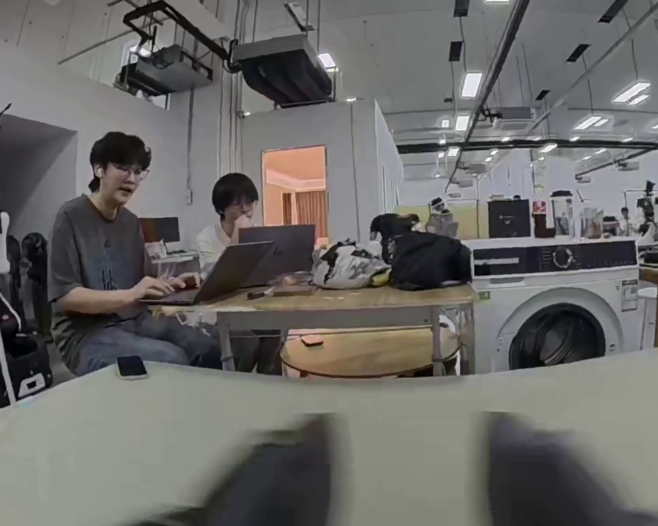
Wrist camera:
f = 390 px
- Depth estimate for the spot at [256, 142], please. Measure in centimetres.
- Approximately 636.0 centimetres
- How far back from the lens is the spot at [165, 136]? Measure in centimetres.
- Approximately 565.9 centimetres
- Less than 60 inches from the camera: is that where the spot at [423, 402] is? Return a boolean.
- True
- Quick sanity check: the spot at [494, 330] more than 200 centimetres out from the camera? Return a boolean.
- False
